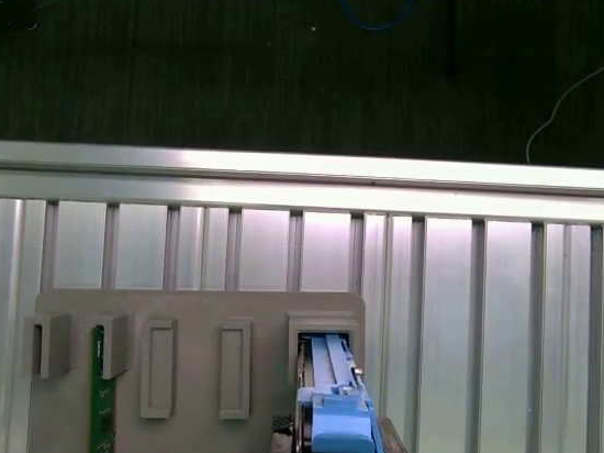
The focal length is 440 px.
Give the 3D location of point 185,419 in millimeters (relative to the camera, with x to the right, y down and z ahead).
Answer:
(-71, 118, 260)

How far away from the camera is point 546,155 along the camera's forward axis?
111.4 cm

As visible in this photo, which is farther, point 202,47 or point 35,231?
point 202,47

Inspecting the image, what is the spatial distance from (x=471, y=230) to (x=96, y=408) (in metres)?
0.254

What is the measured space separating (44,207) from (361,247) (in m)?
0.207

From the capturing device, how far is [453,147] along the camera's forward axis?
1113 mm

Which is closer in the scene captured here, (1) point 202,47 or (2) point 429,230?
(2) point 429,230

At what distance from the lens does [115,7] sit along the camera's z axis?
44.69 inches

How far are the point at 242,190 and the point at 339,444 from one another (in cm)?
19.3

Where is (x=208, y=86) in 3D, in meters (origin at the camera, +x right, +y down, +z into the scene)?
(-0.238, -0.355, 1.122)

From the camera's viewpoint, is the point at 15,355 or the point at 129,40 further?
the point at 129,40

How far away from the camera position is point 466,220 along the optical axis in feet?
0.928

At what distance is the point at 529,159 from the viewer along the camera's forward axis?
1.113 m

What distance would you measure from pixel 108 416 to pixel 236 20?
1.088m

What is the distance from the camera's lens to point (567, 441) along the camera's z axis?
272 millimetres

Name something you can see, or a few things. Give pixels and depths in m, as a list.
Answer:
- green memory stick [96,418]: 0.243 m
- disk [334,411]: 0.126 m

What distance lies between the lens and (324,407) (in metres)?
0.129

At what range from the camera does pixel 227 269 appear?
0.279m
